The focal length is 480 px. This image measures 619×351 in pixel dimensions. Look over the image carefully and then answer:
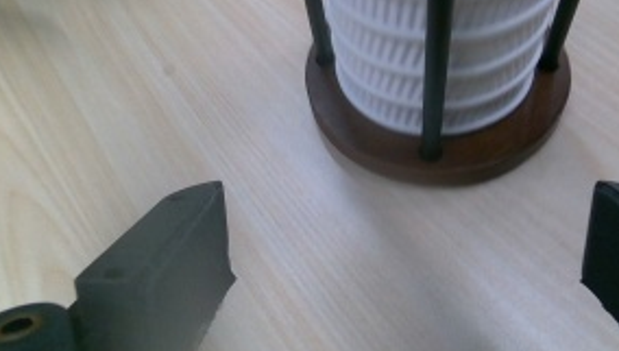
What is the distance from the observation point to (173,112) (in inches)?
8.29

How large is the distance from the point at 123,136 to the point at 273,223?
3.15 inches

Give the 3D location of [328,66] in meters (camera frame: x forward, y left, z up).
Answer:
(0.194, -0.008, 0.044)

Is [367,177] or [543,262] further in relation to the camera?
[367,177]

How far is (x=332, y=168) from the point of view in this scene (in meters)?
0.183

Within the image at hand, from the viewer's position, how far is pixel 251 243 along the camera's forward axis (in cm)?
17.3

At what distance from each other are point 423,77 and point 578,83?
93 millimetres

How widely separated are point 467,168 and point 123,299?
12.5 cm

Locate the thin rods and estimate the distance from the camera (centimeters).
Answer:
(439, 25), 11.8 centimeters

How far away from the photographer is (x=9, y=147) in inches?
8.44

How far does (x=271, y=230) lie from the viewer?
0.174m

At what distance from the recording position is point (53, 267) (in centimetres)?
18.1

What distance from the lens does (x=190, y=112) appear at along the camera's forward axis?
0.686 ft

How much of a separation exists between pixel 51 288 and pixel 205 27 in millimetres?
133

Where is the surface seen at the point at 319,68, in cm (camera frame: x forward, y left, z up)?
(19.5, -0.5, 4.4)

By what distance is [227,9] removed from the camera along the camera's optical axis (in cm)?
24.0

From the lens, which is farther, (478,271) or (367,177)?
(367,177)
